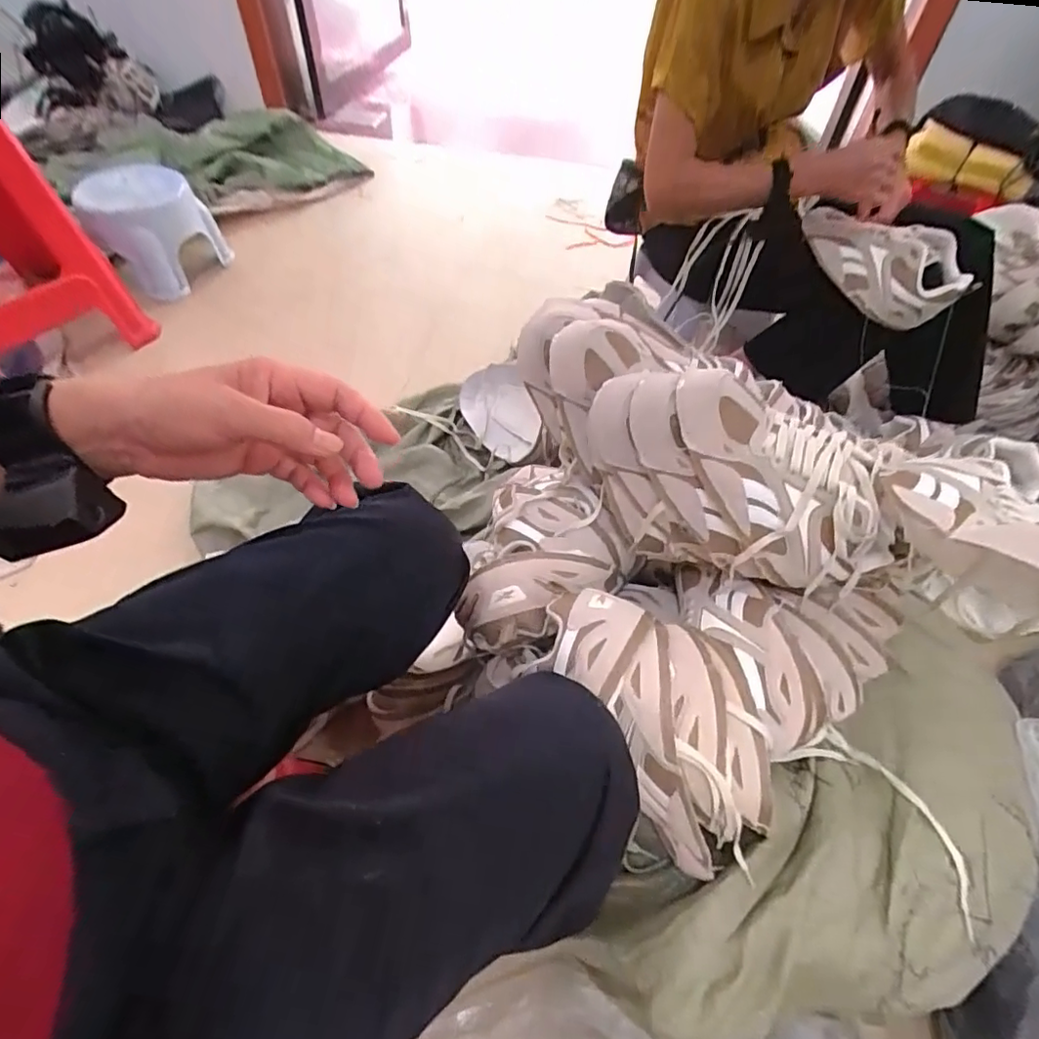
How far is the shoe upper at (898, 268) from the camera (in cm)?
86.8
